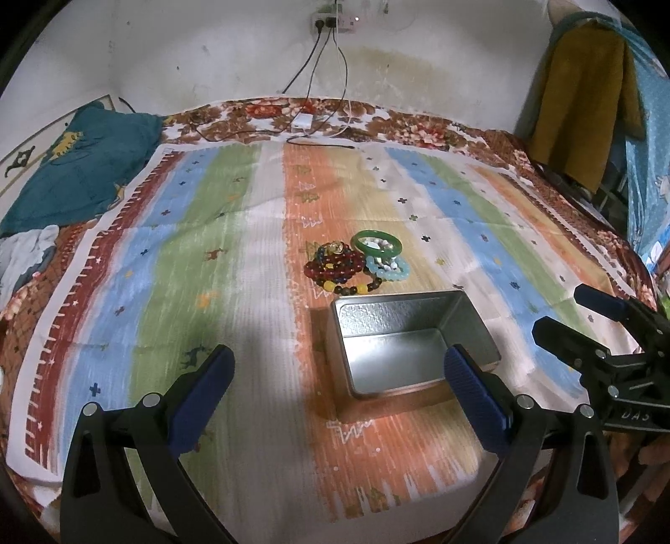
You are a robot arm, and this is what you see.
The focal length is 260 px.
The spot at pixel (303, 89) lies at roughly 83 cm from the camera.
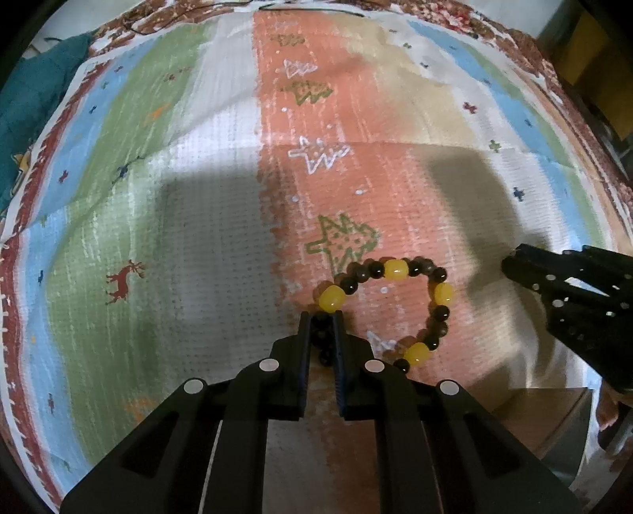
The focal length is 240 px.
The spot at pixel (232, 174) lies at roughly 14 cm from the camera.
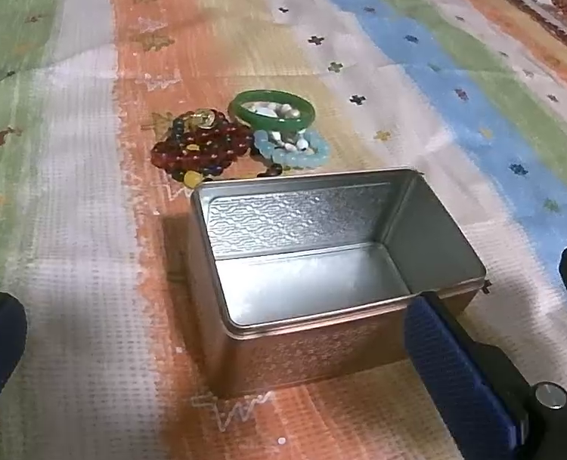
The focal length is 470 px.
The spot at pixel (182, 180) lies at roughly 33 cm from the camera.
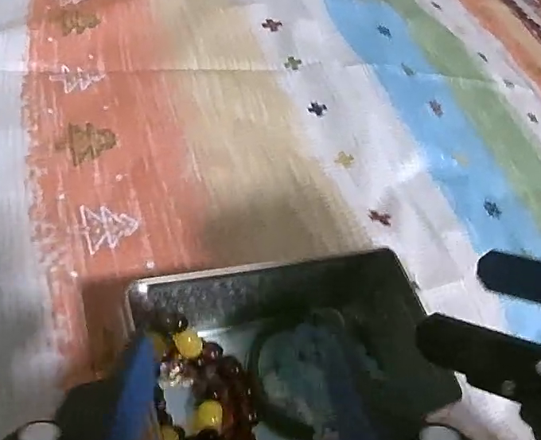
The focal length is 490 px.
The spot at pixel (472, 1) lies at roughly 73 cm from the camera.
